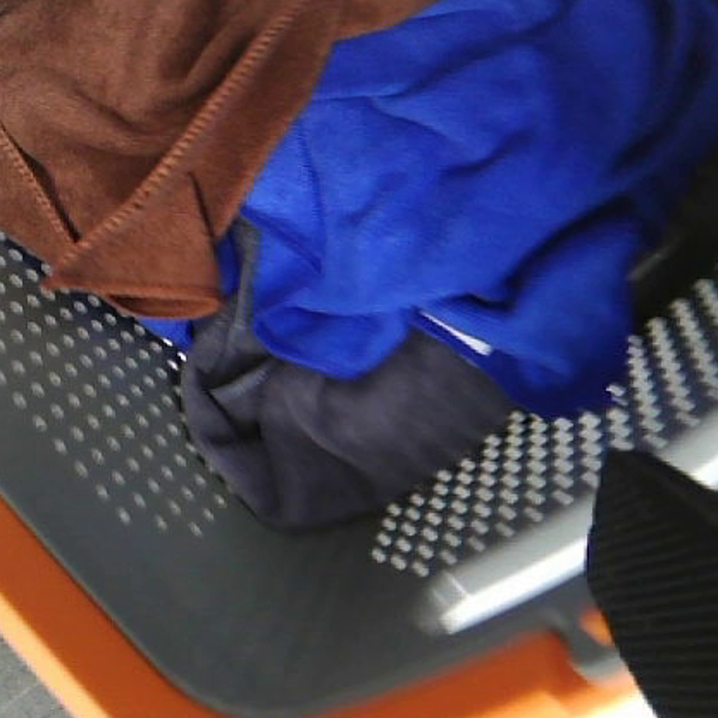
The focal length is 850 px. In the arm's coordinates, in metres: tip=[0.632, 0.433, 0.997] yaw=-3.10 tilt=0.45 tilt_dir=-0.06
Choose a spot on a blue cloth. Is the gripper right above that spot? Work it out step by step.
Blue cloth: pixel (481, 174)
Spot straight below the gripper: (482, 235)
Offset right in the image ~ -0.003 m
Offset up in the image ~ 0.019 m
Image right, in the arm's axes = (cos(yaw), sin(yaw)) = (cos(-3.10), sin(-3.10)) = (-0.999, -0.042)
Image up, in the arm's axes = (-sin(yaw), cos(yaw)) = (0.042, -0.999)
Move = offset right * image right + offset up * image up = -0.003 * (-0.999, -0.042) + 0.019 * (0.042, -0.999) = (0.004, -0.019) m
New position = tip + move = (0.632, 0.433) + (0.004, -0.019) = (0.636, 0.414) m
Length of the move = sqrt(0.004**2 + (-0.019)**2) = 0.019 m
Lined up (within 0.02 m)? 0.019 < 0.02, so yes
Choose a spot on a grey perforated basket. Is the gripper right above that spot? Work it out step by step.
Grey perforated basket: pixel (18, 364)
Spot straight below the gripper: (482, 235)
Offset right in the image ~ -0.143 m
Offset up in the image ~ -0.051 m
Image right, in the arm's axes = (cos(yaw), sin(yaw)) = (cos(-3.10), sin(-3.10)) = (-0.999, -0.042)
Image up, in the arm's axes = (-sin(yaw), cos(yaw)) = (0.042, -0.999)
Move = offset right * image right + offset up * image up = -0.143 * (-0.999, -0.042) + (-0.051) * (0.042, -0.999) = (0.141, 0.057) m
New position = tip + move = (0.632, 0.433) + (0.141, 0.057) = (0.773, 0.490) m
Length of the move = sqrt(0.141**2 + 0.057**2) = 0.152 m
Lined up (within 0.02 m)? 0.152 >= 0.02, so no
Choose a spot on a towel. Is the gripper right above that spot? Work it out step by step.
Towel: pixel (104, 55)
Spot straight below the gripper: (482, 235)
Offset right in the image ~ -0.135 m
Offset up in the image ~ 0.051 m
Image right, in the arm's axes = (cos(yaw), sin(yaw)) = (cos(-3.10), sin(-3.10)) = (-0.999, -0.042)
Image up, in the arm's axes = (-sin(yaw), cos(yaw)) = (0.042, -0.999)
Move = offset right * image right + offset up * image up = -0.135 * (-0.999, -0.042) + 0.051 * (0.042, -0.999) = (0.137, -0.045) m
New position = tip + move = (0.632, 0.433) + (0.137, -0.045) = (0.769, 0.388) m
Length of the move = sqrt(0.137**2 + (-0.045)**2) = 0.144 m
Lined up (within 0.02 m)? 0.144 >= 0.02, so no
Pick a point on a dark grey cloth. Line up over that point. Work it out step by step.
Dark grey cloth: pixel (326, 434)
Spot straight below the gripper: (482, 235)
Offset right in the image ~ -0.048 m
Offset up in the image ~ -0.083 m
Image right, in the arm's axes = (cos(yaw), sin(yaw)) = (cos(-3.10), sin(-3.10)) = (-0.999, -0.042)
Image up, in the arm's axes = (-sin(yaw), cos(yaw)) = (0.042, -0.999)
Move = offset right * image right + offset up * image up = -0.048 * (-0.999, -0.042) + (-0.083) * (0.042, -0.999) = (0.044, 0.085) m
New position = tip + move = (0.632, 0.433) + (0.044, 0.085) = (0.676, 0.518) m
Length of the move = sqrt(0.044**2 + 0.085**2) = 0.096 m
Lined up before the move (within 0.02 m)? 0.096 >= 0.02, so no
